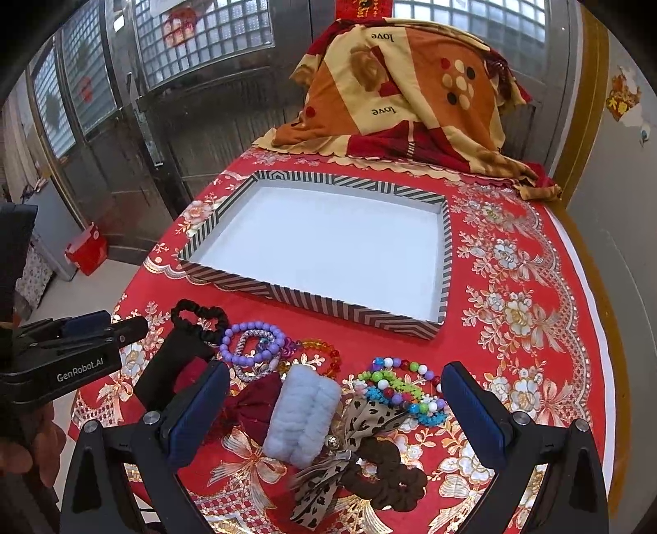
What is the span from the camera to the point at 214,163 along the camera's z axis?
3.025 feet

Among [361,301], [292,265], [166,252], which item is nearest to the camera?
[361,301]

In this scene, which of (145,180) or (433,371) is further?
(145,180)

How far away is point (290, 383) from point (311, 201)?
0.298 m

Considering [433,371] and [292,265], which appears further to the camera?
[292,265]

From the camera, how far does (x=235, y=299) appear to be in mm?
293

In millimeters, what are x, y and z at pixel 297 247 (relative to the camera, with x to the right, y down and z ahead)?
(-46, -59, 334)

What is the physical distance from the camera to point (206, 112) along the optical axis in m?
0.721

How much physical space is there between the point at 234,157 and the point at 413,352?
3.320 feet

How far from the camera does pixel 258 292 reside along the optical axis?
0.280 metres

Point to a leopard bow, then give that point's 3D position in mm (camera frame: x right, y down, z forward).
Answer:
[349,447], at (15, 127, 178)

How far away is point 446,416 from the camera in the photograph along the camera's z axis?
0.196 metres

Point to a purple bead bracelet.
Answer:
[251,342]

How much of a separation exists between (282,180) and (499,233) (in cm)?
38.6

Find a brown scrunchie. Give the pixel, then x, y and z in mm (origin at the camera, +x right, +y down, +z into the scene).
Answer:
(387, 477), at (45, 150, 160)

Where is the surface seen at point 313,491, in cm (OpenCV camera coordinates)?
(-1.3, 14.9, 14.5)

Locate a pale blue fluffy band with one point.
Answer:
[304, 414]

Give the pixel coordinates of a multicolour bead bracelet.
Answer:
(399, 388)

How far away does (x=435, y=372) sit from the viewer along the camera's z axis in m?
0.229

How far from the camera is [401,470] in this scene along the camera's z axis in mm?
164

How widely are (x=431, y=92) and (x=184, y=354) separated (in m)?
0.704

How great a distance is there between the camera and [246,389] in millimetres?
212
